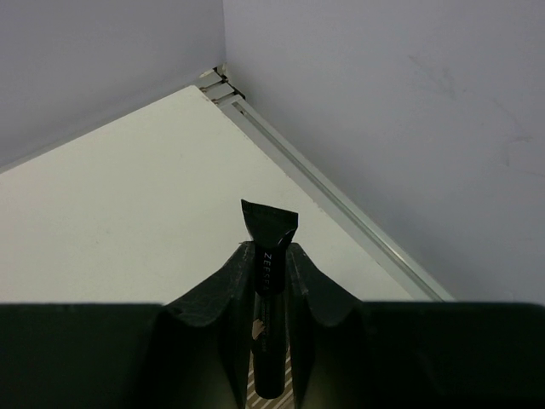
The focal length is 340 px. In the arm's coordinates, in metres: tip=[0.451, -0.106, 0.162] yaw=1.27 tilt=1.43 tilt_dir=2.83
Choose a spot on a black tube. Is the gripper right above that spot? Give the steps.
Black tube: at (270, 223)
Where the gripper would land: (269, 250)
Gap right in the picture ~ 0.000 m
Gap up in the picture ~ 0.007 m
Picture right, in the arm's axes = (cos(yaw), sin(yaw)) = (cos(1.27), sin(1.27)) = (0.296, 0.955)
Picture up, in the arm's axes = (-sin(yaw), cos(yaw)) = (-0.955, 0.296)
Move = gap right * picture right + gap up * picture up = 0.000 * (0.296, 0.955) + 0.007 * (-0.955, 0.296) = (-0.007, 0.002) m
New position = tip + move = (0.451, -0.106) + (-0.007, 0.002) = (0.444, -0.104) m
Length of the move = sqrt((-0.007)**2 + 0.002**2) = 0.007 m
Lined up (within 0.02 m)? 0.007 < 0.02, so yes
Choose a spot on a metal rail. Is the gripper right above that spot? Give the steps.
Metal rail: at (324, 192)
Where the gripper would land: (269, 250)
Gap right in the picture ~ 0.072 m
Gap up in the picture ~ 0.160 m
Picture right, in the arm's axes = (cos(yaw), sin(yaw)) = (cos(1.27), sin(1.27)) = (0.296, 0.955)
Picture up, in the arm's axes = (-sin(yaw), cos(yaw)) = (-0.955, 0.296)
Move = gap right * picture right + gap up * picture up = 0.072 * (0.296, 0.955) + 0.160 * (-0.955, 0.296) = (-0.131, 0.116) m
New position = tip + move = (0.451, -0.106) + (-0.131, 0.116) = (0.320, 0.010) m
Length of the move = sqrt((-0.131)**2 + 0.116**2) = 0.175 m
Lined up (within 0.02 m)? 0.175 >= 0.02, so no
